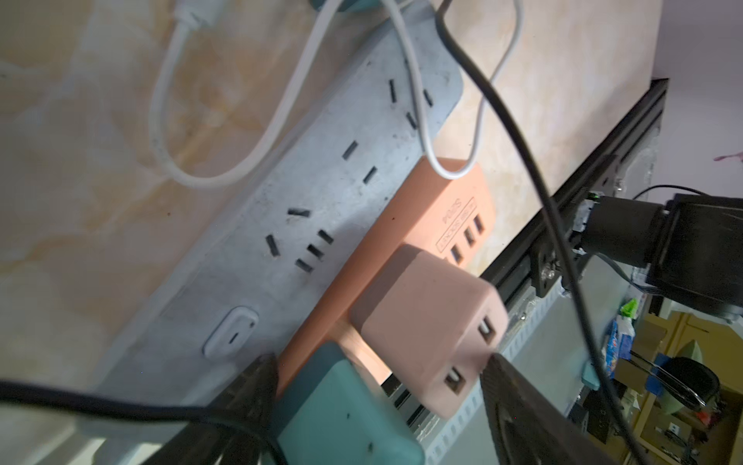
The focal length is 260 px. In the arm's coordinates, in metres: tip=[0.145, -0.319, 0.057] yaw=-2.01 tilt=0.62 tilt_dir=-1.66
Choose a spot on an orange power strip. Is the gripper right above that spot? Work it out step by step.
Orange power strip: at (438, 202)
Spot straight below the gripper: (373, 372)
Error right in the image: about 0.050 m
Error up in the image: about 0.051 m
Image right, in the arm's axes = (cos(yaw), sin(yaw)) = (cos(-2.01), sin(-2.01)) = (-0.425, -0.905)
Image up, in the arm's axes = (-sin(yaw), cos(yaw)) = (0.905, -0.425)
Move = error right * image right + error up * image up = 0.050 * (-0.425, -0.905) + 0.051 * (0.905, -0.425) = (0.025, -0.067) m
Goal = tip + move = (0.145, -0.319) + (0.025, -0.067) = (0.170, -0.386) m
Distance to move = sqrt(0.025^2 + (-0.067)^2) = 0.072 m
Lined up (within 0.02 m)? 0.072 >= 0.02, so no
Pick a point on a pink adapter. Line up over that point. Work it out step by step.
Pink adapter: at (426, 322)
Spot straight below the gripper: (373, 372)
Error right in the image: about 0.015 m
Error up in the image: about 0.019 m
Image right, in the arm's axes = (cos(yaw), sin(yaw)) = (cos(-2.01), sin(-2.01)) = (-0.425, -0.905)
Image up, in the arm's axes = (-sin(yaw), cos(yaw)) = (0.905, -0.425)
Move = error right * image right + error up * image up = 0.015 * (-0.425, -0.905) + 0.019 * (0.905, -0.425) = (0.011, -0.022) m
Goal = tip + move = (0.145, -0.319) + (0.011, -0.022) = (0.156, -0.341) m
Distance to move = sqrt(0.011^2 + (-0.022)^2) = 0.025 m
Lined up already (within 0.02 m)? 0.025 >= 0.02, so no
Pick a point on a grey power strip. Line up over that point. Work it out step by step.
Grey power strip: at (321, 193)
Spot straight below the gripper: (373, 372)
Error right in the image: about -0.008 m
Error up in the image: about 0.060 m
Image right, in the arm's axes = (cos(yaw), sin(yaw)) = (cos(-2.01), sin(-2.01)) = (-0.425, -0.905)
Image up, in the arm's axes = (-sin(yaw), cos(yaw)) = (0.905, -0.425)
Move = error right * image right + error up * image up = -0.008 * (-0.425, -0.905) + 0.060 * (0.905, -0.425) = (0.058, -0.018) m
Goal = tip + move = (0.145, -0.319) + (0.058, -0.018) = (0.203, -0.337) m
Distance to move = sqrt(0.058^2 + (-0.018)^2) = 0.061 m
Lined up already (within 0.02 m)? 0.061 >= 0.02, so no
